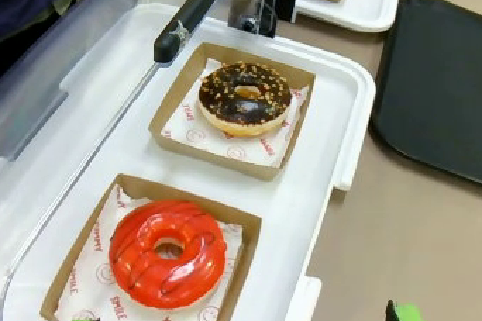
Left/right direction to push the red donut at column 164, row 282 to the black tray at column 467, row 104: right.
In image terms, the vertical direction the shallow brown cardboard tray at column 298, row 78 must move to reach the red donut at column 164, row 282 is down.
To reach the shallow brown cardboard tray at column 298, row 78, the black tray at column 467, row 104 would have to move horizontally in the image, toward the left.
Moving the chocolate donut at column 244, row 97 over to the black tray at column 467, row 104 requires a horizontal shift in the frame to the right.
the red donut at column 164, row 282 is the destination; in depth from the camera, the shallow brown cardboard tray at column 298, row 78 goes closer
